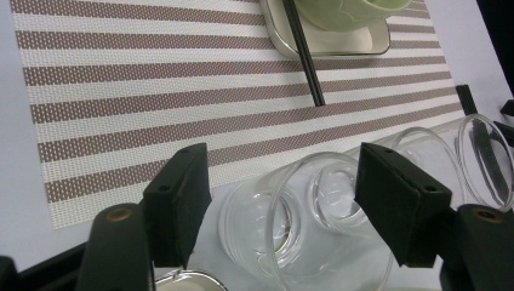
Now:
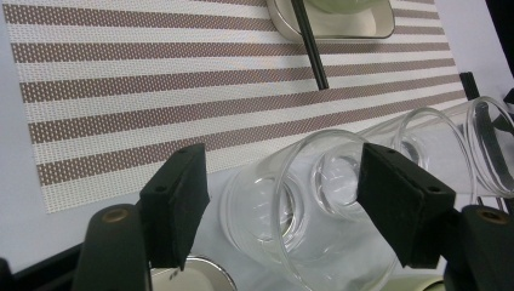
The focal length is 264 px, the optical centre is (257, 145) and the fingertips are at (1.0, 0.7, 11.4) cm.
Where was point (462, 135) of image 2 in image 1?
[455, 151]
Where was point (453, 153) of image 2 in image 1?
[447, 168]
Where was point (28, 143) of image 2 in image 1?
[37, 162]
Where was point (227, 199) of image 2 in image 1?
[226, 214]
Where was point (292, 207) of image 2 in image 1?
[289, 221]
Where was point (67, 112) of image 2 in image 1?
[74, 131]
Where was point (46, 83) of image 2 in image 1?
[55, 104]
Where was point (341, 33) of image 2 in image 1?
[338, 49]
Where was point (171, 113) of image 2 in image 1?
[172, 131]
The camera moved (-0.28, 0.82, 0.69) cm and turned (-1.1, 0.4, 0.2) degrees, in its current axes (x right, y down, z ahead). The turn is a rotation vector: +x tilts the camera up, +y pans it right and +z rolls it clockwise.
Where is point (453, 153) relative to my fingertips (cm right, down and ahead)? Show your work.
Same point in image 1: (447, 168)
Lens distortion: small
With the camera's turn undone = (447, 168) rotated by (1.1, -0.4, -0.2) degrees = (444, 162)
Shift in x = 444 - 453 = -9 px, too small to triangulate
Estimated depth ≈ 17.8 cm
Right of the camera ≈ 13.4 cm
Down from the camera ≈ 0.5 cm
From the fingertips = (right, down, depth) - fingertips = (13.4, 0.5, 17.8) - (1.0, 0.7, 11.4) = (12.4, -0.2, 6.4) cm
Is that point where the fingertips would close? no
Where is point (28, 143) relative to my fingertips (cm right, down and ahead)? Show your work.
Same point in image 1: (37, 162)
Lens distortion: small
With the camera's turn undone = (37, 162) rotated by (1.1, -0.4, -0.2) degrees = (34, 158)
Shift in y = 158 - 143 = 15 px
Pixels from centre = 158 - 145 = 13 px
Depth = (focal length · move down - pixels from centre · move ahead) / shift = (264 · 0.82 - 13 · 0.69) / 15 = (216.48 - 8.97) / 15 = 207.51 / 15 = 13.8 cm
Right of the camera = (x - centre x) · depth / focal length = (28 - 257) · 13.8 / 264 = -12.0 cm
Down from the camera = (y - centre y) · depth / focal length = (143 - 145) · 13.8 / 264 = -0.1 cm
From the fingertips = (right, down, depth) - fingertips = (-12.0, -0.1, 13.8) - (1.0, 0.7, 11.4) = (-13.0, -0.8, 2.4) cm
Is that point where the fingertips would close? no
